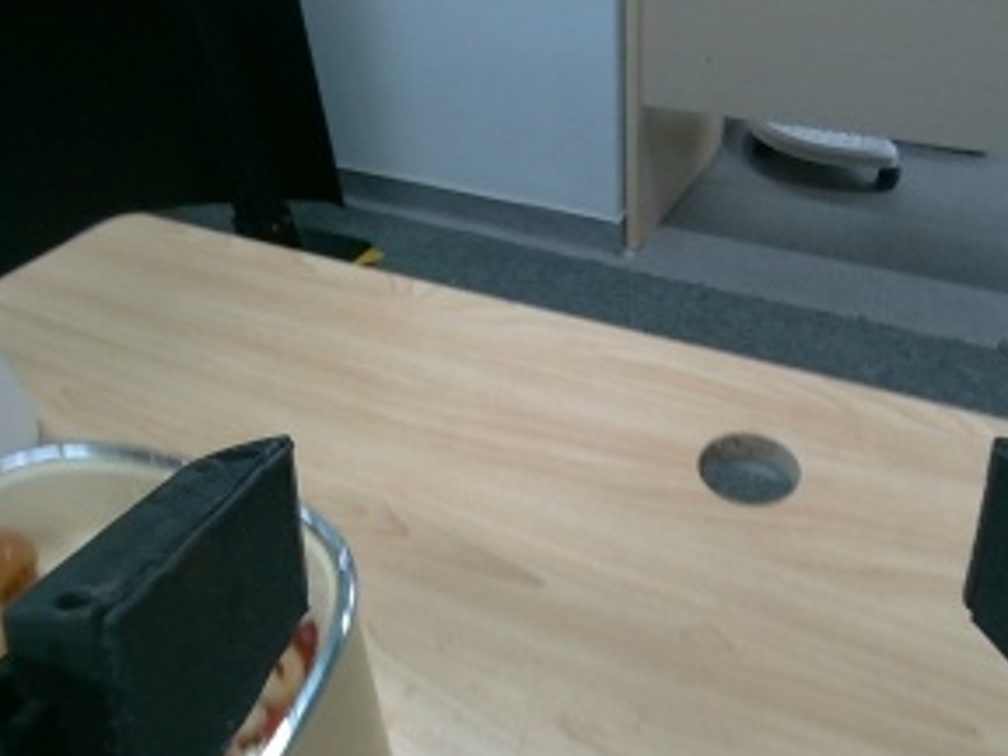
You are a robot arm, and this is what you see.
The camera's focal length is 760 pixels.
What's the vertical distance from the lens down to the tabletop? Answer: 276 millimetres
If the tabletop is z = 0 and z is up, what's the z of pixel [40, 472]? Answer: 126 millimetres
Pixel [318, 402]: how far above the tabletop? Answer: 0 millimetres
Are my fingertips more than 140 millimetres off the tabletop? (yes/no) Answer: Yes
